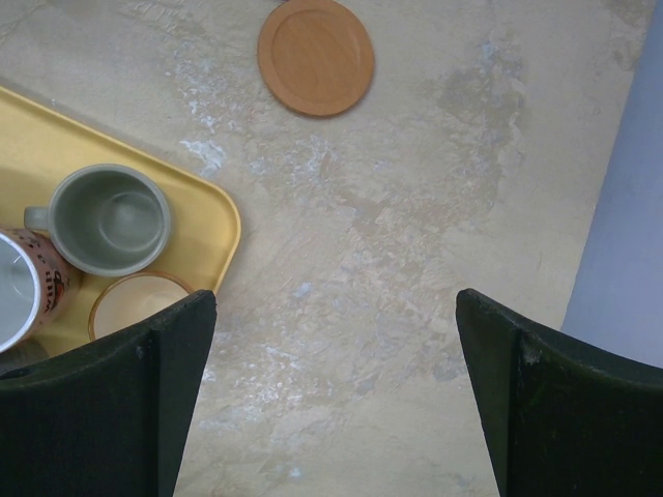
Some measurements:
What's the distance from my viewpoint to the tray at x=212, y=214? 30.0 cm
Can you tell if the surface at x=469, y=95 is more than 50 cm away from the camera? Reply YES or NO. NO
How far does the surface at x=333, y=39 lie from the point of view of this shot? 31.2 cm
